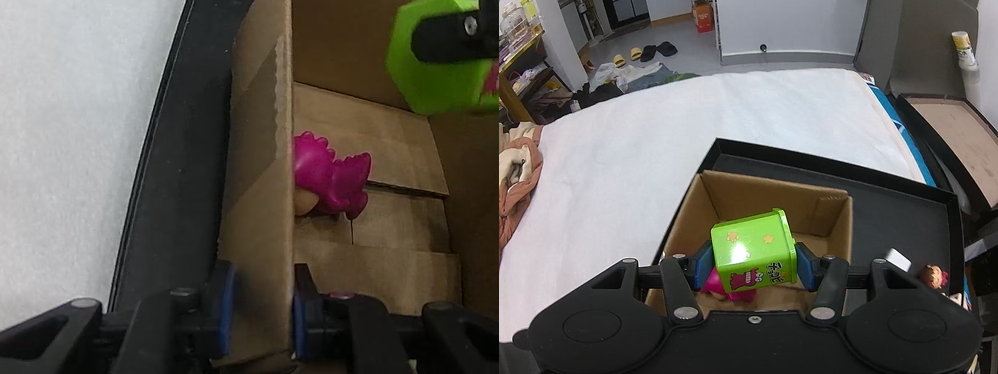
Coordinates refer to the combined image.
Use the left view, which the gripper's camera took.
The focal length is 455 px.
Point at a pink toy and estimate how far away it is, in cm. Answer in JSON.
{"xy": [331, 174], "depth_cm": 23.0}
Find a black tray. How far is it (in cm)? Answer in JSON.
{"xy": [172, 125], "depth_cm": 25.3}
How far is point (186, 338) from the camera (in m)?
0.091
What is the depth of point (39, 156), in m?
0.217
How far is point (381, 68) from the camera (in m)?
0.280
